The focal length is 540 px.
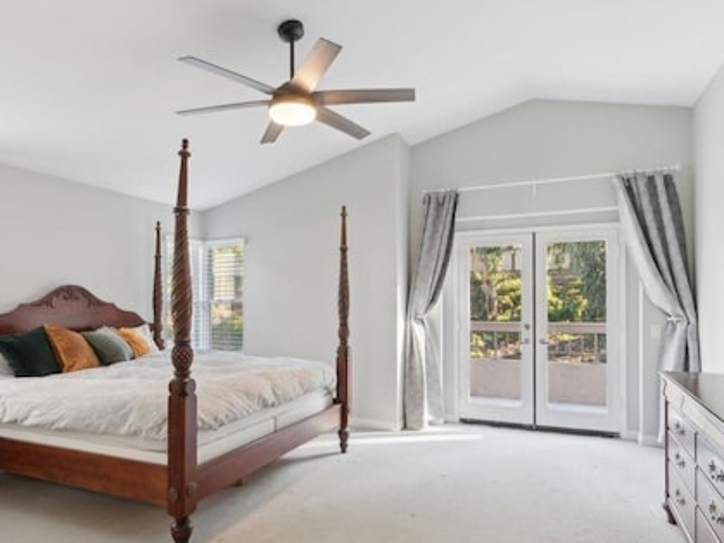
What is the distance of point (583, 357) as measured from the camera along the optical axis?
16.7ft

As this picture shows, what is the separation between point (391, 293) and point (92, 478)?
316 centimetres

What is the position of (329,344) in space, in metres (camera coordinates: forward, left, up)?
(5.60, 0.35, -0.78)

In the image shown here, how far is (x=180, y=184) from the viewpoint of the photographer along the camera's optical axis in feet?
9.56

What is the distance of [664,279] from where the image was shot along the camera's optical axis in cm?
460

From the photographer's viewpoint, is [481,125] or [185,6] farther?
[481,125]

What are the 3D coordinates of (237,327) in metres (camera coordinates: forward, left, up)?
(6.25, 1.47, -0.67)

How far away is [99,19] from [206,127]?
1.50 meters

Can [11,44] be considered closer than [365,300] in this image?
Yes

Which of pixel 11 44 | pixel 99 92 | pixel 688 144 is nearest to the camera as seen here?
pixel 11 44

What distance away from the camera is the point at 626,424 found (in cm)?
487

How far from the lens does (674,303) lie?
14.9 ft

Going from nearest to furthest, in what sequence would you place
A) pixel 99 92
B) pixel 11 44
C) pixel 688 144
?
pixel 11 44, pixel 99 92, pixel 688 144

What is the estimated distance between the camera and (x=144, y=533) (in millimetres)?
2915

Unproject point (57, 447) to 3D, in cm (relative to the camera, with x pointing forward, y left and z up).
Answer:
(300, 177, -102)

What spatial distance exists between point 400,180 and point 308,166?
104cm

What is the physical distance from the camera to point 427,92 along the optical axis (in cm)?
459

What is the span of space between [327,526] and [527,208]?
355cm

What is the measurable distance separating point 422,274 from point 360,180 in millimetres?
1142

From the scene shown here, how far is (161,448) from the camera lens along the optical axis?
275cm

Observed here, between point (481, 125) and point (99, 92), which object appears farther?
point (481, 125)

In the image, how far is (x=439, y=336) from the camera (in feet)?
18.1

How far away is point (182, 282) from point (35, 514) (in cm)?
179
